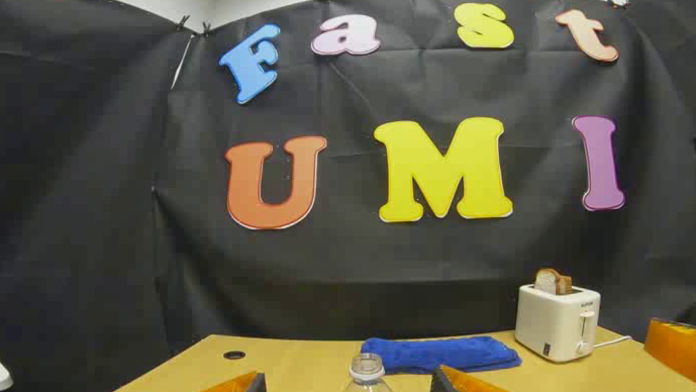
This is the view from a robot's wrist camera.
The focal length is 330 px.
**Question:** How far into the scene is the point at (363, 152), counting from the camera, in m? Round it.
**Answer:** about 0.76 m

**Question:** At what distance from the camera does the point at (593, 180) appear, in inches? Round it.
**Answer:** about 26 in

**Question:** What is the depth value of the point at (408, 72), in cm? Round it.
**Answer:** about 78 cm

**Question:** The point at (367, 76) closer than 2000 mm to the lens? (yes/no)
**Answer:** yes

